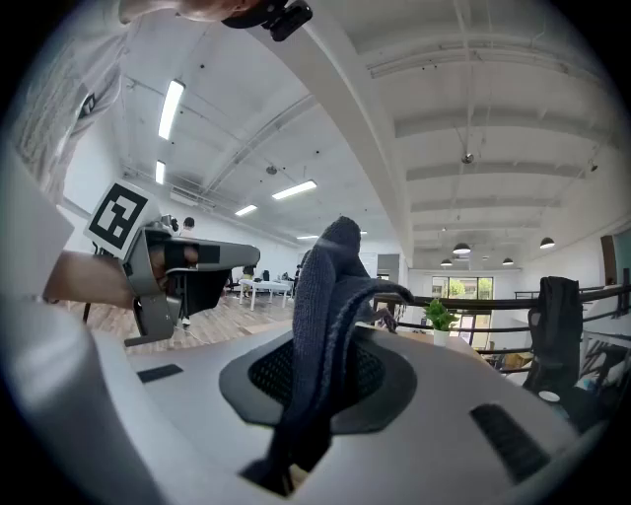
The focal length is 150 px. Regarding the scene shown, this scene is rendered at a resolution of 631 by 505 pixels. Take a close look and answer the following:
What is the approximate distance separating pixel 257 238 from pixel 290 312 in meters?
3.45

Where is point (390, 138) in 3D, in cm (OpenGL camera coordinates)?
(129.9, 200.4, -215.9)

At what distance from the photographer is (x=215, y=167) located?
3079 mm

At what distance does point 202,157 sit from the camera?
8.876 ft

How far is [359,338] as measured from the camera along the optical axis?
77 millimetres

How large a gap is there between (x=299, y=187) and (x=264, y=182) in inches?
69.52

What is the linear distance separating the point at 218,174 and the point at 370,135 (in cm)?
400.3

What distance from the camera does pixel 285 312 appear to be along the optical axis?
3.93m

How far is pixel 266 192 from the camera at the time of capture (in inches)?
176.94

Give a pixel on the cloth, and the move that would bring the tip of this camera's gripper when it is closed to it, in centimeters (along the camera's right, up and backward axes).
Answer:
[325,325], offset (1.1, 1.2, 3.0)

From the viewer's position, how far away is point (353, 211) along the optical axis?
5237 millimetres

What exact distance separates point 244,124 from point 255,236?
14.456 feet

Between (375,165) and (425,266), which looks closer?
(375,165)

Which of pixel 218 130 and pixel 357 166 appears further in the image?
pixel 357 166

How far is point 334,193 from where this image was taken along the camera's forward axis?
170.26 inches

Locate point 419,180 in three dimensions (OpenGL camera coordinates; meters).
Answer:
(2.467, 1.691, -3.054)

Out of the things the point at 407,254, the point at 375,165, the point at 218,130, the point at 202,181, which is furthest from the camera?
the point at 407,254

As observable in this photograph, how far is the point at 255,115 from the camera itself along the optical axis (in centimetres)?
189.8
